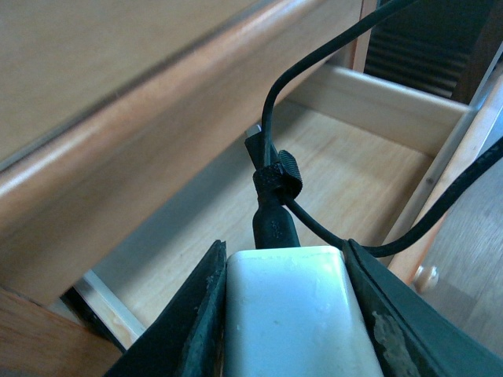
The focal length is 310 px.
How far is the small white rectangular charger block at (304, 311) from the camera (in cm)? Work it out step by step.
True size ≈ 3.3 cm
Endpoints: (226, 311), (360, 311)
Size in pixels = 360 - 226 = 134 px
Depth = focal length × true size / size in pixels = 310 × 3.3 / 134 = 7.6 cm
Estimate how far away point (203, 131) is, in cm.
22.9
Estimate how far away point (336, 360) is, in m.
0.07
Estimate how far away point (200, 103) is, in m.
0.21
